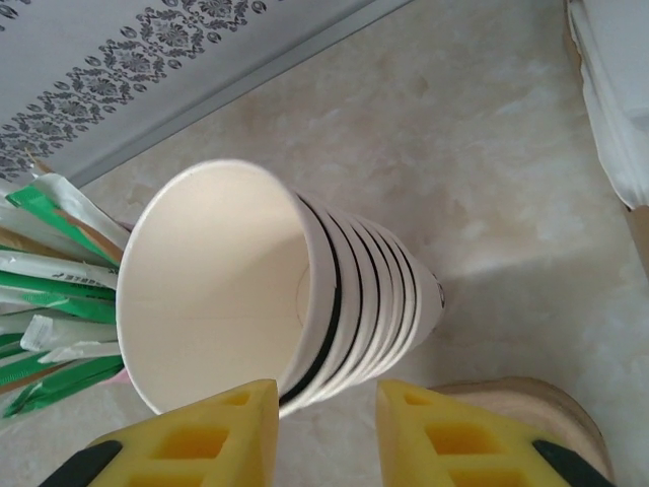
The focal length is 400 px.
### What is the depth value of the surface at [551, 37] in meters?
It's 0.286 m away.

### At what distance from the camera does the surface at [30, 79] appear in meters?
Maybe 0.430 m.

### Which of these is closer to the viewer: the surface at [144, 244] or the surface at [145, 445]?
The surface at [145, 445], it seems.

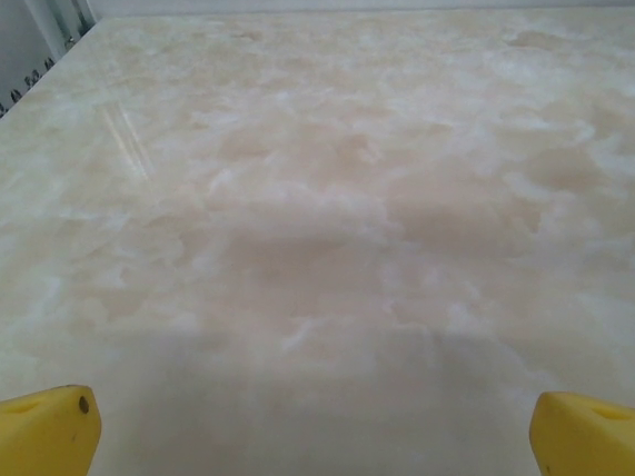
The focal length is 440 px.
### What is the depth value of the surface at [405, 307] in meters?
It's 0.177 m away.

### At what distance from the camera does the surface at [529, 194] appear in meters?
Maybe 0.216 m.

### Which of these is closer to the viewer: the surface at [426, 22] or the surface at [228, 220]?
The surface at [228, 220], it seems.

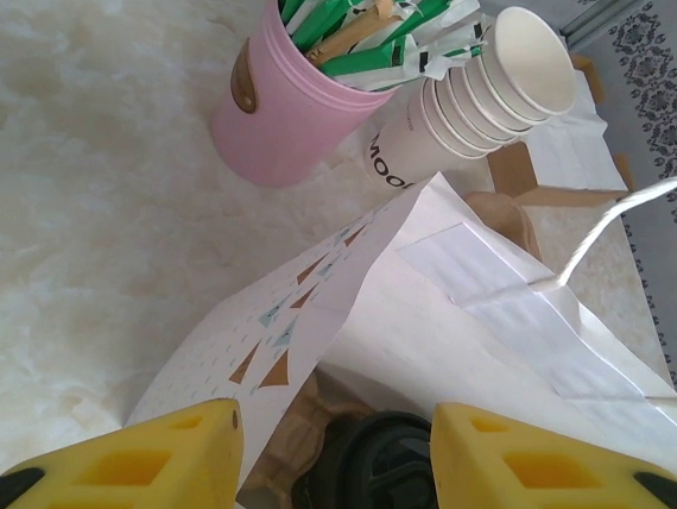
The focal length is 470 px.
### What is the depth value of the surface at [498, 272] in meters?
It's 0.175 m away.

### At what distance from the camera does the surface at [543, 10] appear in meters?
Maybe 0.756 m.

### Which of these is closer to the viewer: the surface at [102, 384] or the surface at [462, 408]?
The surface at [462, 408], it seems.

